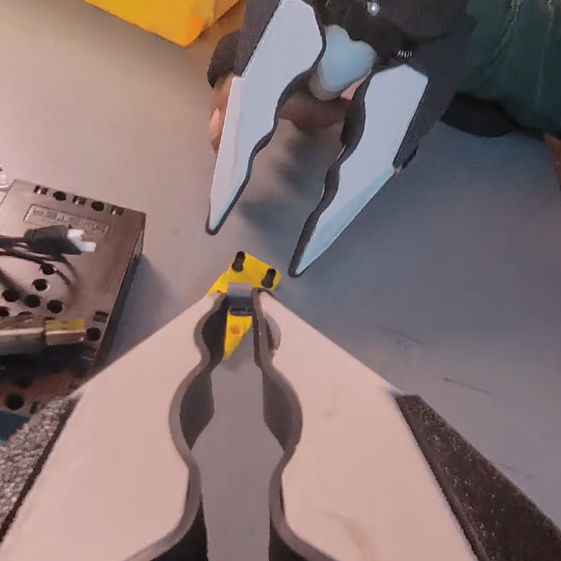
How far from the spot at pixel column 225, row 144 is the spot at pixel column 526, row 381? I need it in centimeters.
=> My estimate is 18.8 centimeters.
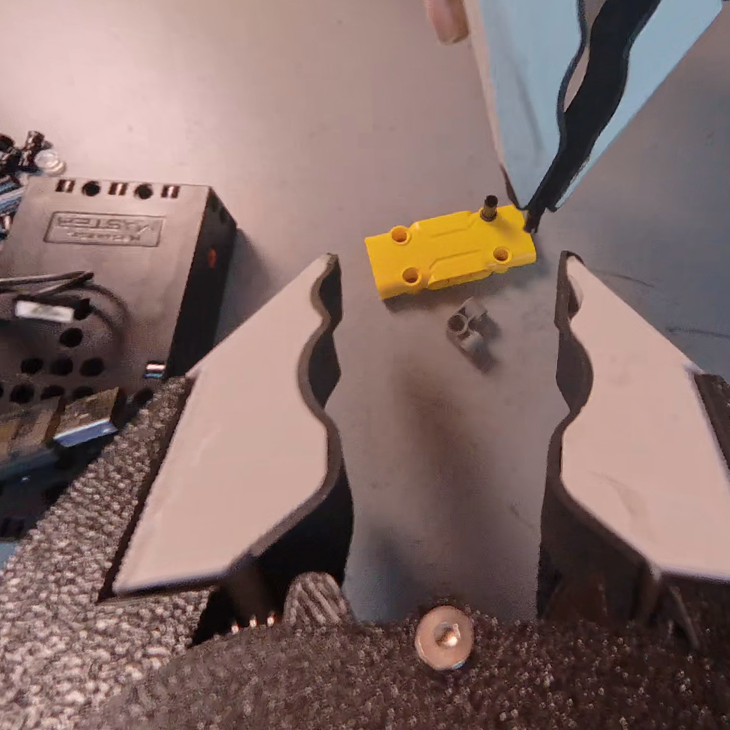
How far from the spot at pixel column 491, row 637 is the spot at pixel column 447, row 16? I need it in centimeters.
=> My estimate is 13.2 centimeters.
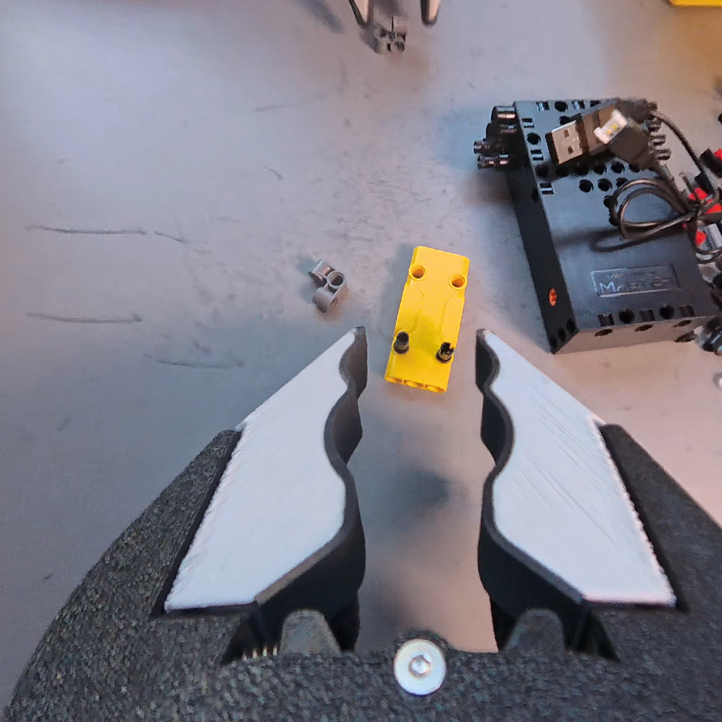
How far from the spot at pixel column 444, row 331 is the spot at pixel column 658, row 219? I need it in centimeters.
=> My estimate is 9.6 centimeters.
